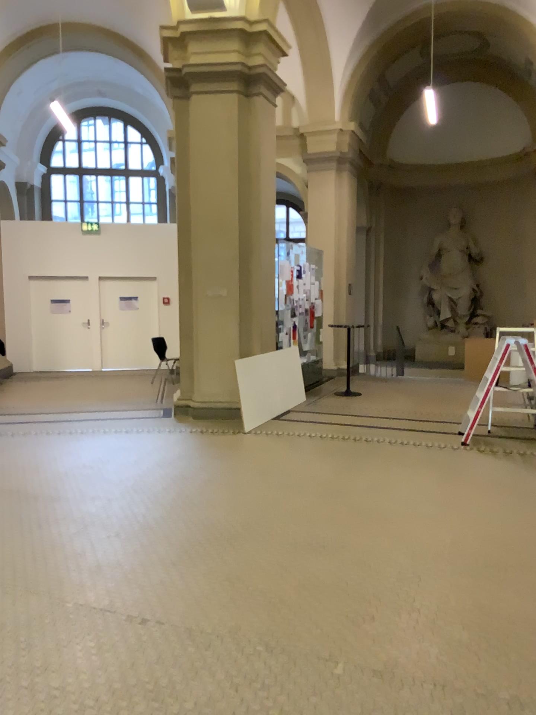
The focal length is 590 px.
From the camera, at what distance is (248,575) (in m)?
3.19

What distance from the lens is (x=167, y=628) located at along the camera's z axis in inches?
106

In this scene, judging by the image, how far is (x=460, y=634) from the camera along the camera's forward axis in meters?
2.65

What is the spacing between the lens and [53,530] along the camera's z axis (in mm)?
3801

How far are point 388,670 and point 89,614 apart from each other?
4.60 feet

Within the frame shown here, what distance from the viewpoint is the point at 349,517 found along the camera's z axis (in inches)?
159

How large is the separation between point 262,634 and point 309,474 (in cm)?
236

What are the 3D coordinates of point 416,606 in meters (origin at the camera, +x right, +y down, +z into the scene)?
(0.72, 1.22, 2.88)

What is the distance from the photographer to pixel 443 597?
2.96 m

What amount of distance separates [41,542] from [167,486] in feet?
3.91

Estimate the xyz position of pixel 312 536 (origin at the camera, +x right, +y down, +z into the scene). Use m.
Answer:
(0.27, 1.14, 3.72)

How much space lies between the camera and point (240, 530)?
3.81 metres

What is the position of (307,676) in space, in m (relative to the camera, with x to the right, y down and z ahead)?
(0.15, 1.29, 2.37)

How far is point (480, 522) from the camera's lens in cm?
394

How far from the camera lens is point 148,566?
330 centimetres
